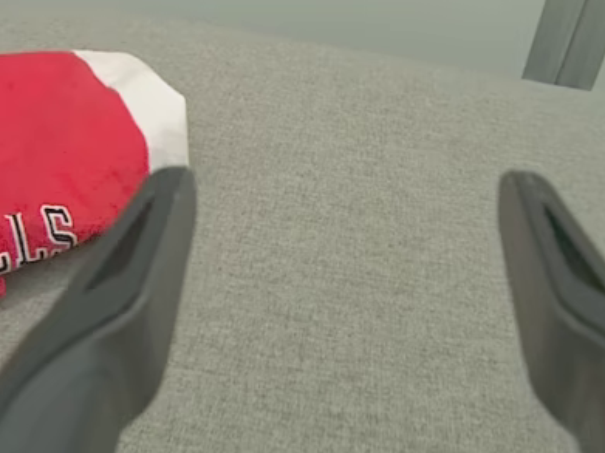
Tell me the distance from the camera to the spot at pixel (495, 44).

75.5 centimetres

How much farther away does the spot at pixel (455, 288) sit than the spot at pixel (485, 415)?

4.3 centimetres

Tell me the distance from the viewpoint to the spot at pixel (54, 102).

30.0 centimetres

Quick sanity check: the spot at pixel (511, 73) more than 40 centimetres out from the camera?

Yep

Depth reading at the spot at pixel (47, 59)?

33.4 centimetres

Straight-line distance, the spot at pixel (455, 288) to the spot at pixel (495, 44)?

53.2 centimetres

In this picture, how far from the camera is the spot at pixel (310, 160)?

34.4 centimetres

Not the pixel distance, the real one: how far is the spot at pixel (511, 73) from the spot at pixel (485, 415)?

59.0 centimetres

